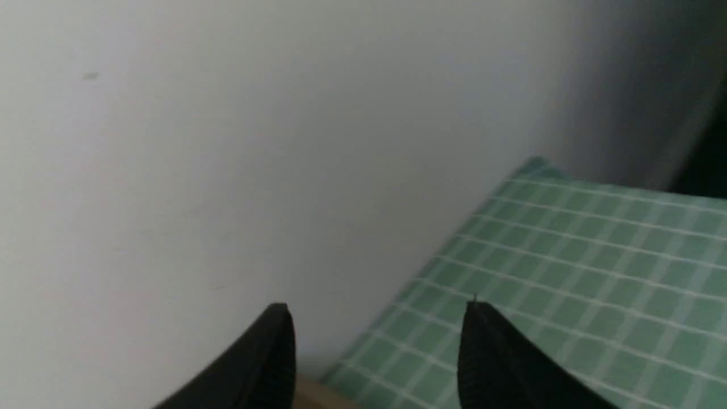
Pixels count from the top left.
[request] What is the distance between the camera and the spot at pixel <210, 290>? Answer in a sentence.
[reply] The camera sees the spot at pixel <210, 290> at a depth of 14.6in.
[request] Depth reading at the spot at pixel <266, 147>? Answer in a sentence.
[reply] The scene depth at the spot at pixel <266, 147> is 14.3in.
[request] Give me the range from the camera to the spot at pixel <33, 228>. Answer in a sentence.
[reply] By my estimate, the spot at pixel <33, 228> is 10.9in from the camera.
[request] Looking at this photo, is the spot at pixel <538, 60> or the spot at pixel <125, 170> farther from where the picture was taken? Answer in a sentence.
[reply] Comparing the spot at pixel <538, 60> with the spot at pixel <125, 170>, the object at greater depth is the spot at pixel <538, 60>.
